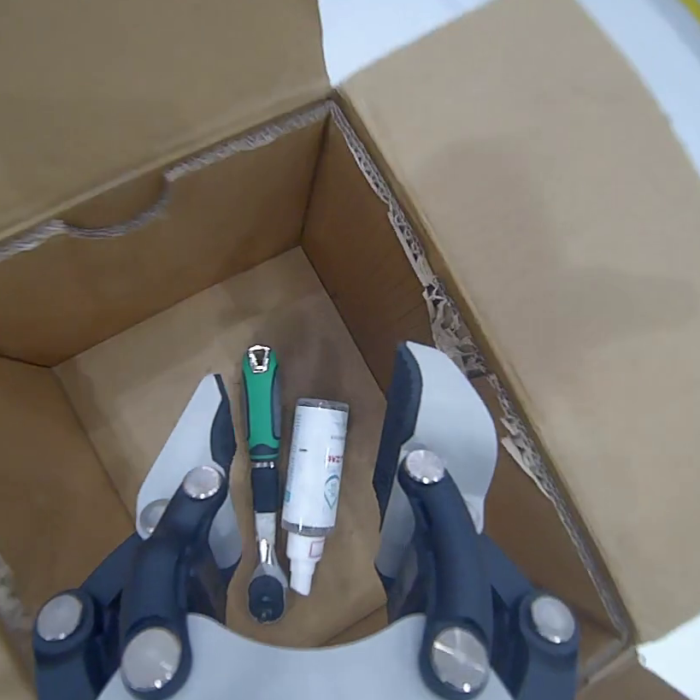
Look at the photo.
1. How long is the small white spray bottle located at x=320, y=463? [mm] Answer in JSON.
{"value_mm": 136}
2. To grasp the small white spray bottle located at x=320, y=463, what opening width is needed? [mm] Answer in JSON.
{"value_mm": 39}
3. how far away is the ratchet wrench located at x=261, y=430 from the camera in this shot
[mm] Answer in JSON.
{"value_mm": 307}
4. In this picture, how far from the camera is the small white spray bottle located at x=320, y=463? [mm] Answer in JSON.
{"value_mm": 291}
